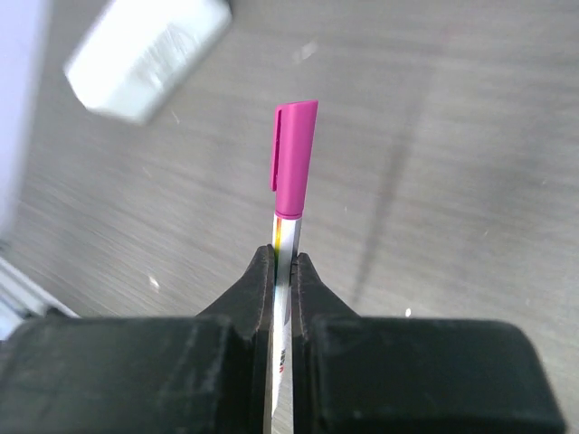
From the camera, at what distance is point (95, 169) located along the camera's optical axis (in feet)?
1.449

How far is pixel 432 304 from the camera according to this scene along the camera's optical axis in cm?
26.9

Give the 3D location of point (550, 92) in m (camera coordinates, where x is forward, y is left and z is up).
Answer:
(0.235, -0.174, 0.083)

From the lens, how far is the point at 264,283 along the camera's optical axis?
10.5 centimetres

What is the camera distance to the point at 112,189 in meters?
0.428

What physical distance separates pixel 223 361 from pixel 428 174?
0.842 feet

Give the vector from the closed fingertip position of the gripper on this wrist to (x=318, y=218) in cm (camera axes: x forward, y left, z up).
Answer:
(16.0, -2.7, 1.7)

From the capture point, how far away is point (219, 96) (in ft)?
1.168

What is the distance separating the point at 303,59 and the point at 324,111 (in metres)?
0.053

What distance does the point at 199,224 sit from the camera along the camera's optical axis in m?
0.369

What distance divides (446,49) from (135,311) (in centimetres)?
41.0

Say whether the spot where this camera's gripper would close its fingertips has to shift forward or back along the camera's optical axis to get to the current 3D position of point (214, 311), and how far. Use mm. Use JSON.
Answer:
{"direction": "back", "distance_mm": 66}

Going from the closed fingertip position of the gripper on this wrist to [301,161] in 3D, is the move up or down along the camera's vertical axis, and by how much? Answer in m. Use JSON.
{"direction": "up", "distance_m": 0.037}

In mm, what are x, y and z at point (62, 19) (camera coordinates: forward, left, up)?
(467, 304, 263)

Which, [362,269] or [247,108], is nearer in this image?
[362,269]

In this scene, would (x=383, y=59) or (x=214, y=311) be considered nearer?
(x=214, y=311)

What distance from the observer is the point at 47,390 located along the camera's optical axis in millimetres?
30

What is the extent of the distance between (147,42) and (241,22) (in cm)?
9.1

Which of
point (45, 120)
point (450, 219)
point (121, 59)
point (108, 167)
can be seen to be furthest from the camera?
point (45, 120)

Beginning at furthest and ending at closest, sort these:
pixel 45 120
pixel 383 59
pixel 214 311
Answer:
pixel 45 120, pixel 383 59, pixel 214 311

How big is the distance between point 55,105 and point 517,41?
0.533m

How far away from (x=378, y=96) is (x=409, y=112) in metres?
0.029

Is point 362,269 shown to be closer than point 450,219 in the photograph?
No

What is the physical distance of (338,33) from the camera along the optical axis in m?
0.299

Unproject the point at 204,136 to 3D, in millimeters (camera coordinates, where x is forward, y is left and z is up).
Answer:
(364, 89, 83)

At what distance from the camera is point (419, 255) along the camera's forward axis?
0.896 feet

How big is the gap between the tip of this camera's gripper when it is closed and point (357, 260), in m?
0.158
